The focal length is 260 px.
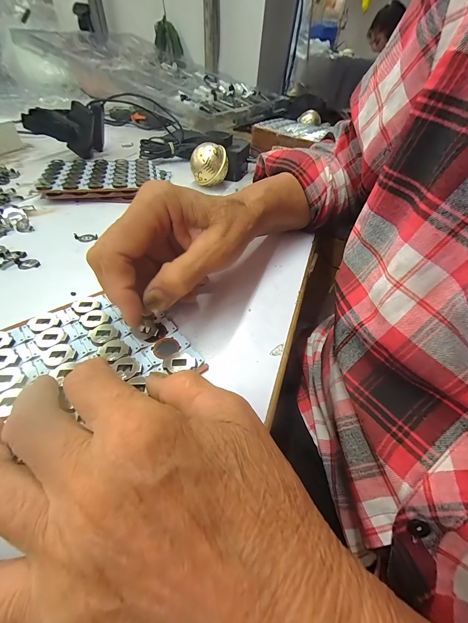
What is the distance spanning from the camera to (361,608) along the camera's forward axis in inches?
3.09

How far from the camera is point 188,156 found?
47.2 centimetres

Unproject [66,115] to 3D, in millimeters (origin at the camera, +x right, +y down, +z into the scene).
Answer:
(-261, -305, 398)

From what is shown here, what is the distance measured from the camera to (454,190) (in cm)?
15.0

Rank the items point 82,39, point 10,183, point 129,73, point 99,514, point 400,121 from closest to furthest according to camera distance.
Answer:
point 99,514
point 400,121
point 10,183
point 129,73
point 82,39

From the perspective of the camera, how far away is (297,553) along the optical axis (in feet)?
0.278

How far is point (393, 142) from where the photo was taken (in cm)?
20.4

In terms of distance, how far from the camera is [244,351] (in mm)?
192

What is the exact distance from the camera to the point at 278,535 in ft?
0.284

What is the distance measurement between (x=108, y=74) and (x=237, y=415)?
746 mm

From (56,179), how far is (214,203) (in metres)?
0.295

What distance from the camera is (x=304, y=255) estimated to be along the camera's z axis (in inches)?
11.36

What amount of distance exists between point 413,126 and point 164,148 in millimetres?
402

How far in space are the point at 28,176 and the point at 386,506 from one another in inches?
22.72

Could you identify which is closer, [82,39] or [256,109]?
[256,109]

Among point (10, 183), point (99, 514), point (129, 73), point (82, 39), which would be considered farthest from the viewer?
point (82, 39)

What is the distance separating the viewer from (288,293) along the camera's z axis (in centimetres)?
24.2

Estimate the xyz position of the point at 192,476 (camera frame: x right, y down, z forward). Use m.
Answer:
(-0.015, 0.058, 0.090)

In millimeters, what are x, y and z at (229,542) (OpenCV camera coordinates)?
(-1, 76, 84)

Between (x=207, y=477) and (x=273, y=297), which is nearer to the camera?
(x=207, y=477)

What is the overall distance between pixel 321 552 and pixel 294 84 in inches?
62.18

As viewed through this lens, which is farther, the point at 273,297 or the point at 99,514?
the point at 273,297

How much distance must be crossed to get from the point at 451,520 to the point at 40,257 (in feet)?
1.231
